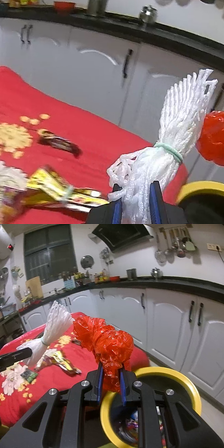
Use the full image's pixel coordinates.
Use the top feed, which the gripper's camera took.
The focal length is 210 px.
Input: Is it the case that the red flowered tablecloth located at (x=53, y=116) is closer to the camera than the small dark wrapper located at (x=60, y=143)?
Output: no
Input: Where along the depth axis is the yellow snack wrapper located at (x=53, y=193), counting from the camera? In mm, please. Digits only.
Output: 226
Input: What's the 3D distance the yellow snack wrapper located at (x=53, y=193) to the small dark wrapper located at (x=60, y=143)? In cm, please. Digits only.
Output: 11.8
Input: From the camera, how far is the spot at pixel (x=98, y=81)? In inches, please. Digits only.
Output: 38.2
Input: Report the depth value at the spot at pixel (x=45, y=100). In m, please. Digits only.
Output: 0.463
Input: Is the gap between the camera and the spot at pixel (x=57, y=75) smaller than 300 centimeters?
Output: yes
